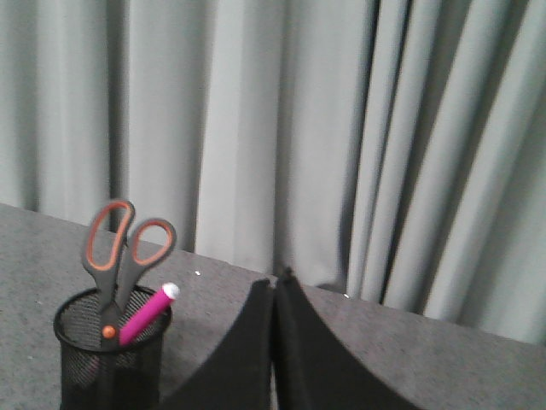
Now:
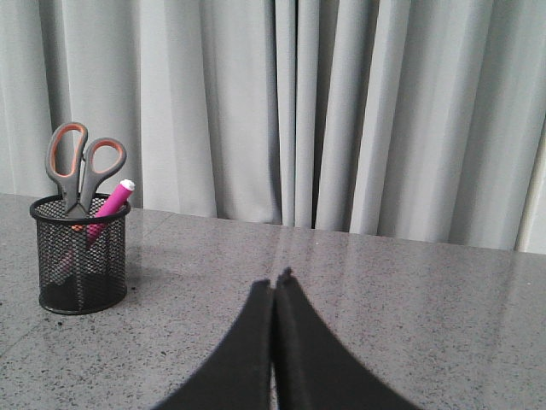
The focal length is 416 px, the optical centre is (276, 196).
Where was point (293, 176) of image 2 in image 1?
[366, 240]
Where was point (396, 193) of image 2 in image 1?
[491, 276]
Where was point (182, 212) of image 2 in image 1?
[235, 264]
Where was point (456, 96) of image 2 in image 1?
out of view
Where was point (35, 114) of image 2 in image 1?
[91, 143]
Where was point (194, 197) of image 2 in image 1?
[250, 250]
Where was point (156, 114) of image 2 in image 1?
[217, 157]
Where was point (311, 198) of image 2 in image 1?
[384, 268]
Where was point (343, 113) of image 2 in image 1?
[437, 179]
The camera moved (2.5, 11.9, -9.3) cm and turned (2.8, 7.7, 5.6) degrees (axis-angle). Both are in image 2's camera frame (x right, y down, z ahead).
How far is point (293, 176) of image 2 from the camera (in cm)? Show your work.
Match in image 1: (366, 240)
Lens distortion: small
Without the rotation = (366, 240) rotated by (-2.8, -7.7, -5.6) degrees = (314, 253)
Shift in y = 253 − 176 = 77 px
Pixels from centre = 253 − 196 = 57 px
Depth = (focal length × move down − pixels from centre × move ahead) ÷ shift = (416 × 11.9 − 57 × (-9.3)) ÷ 77 = (4950.4 − (-530.1)) ÷ 77 = 5480.5 ÷ 77 = 71.2 cm
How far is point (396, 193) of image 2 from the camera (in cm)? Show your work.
Match in image 1: (491, 276)
Lens distortion: small
Without the rotation = (491, 276) rotated by (-2.8, -7.7, -5.6) degrees = (433, 274)
Shift in y = 274 − 193 = 81 px
Pixels from centre = 274 − 196 = 78 px
Depth = (focal length × move down − pixels from centre × move ahead) ÷ shift = (416 × 11.9 − 78 × (-9.3)) ÷ 81 = (4950.4 − (-725.4)) ÷ 81 = 5675.8 ÷ 81 = 70.1 cm
